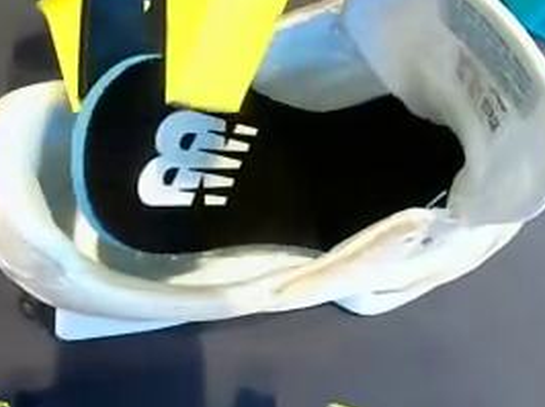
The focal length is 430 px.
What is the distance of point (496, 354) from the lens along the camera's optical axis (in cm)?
25.0

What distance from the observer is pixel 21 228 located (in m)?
0.086

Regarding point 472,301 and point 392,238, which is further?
point 472,301

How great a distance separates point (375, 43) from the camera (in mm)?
124

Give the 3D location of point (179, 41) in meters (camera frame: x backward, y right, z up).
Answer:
(-0.079, -0.017, 0.032)

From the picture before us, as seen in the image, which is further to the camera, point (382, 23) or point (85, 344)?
point (85, 344)

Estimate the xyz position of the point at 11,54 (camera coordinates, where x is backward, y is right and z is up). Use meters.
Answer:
(-0.204, -0.143, 0.092)

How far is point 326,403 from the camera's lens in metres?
0.208

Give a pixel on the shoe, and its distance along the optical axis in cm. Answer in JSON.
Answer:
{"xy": [306, 289], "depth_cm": 12.1}

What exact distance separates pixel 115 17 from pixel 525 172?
0.374ft

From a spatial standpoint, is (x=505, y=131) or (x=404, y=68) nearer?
(x=505, y=131)

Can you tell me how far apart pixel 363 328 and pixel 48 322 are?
0.163 meters

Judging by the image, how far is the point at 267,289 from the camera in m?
0.120

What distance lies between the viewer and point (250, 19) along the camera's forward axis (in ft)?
0.265

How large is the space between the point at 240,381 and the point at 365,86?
14.5 cm

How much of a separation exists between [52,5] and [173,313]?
0.097 metres

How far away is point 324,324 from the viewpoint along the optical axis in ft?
0.714

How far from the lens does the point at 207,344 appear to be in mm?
197

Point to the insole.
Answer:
[285, 172]
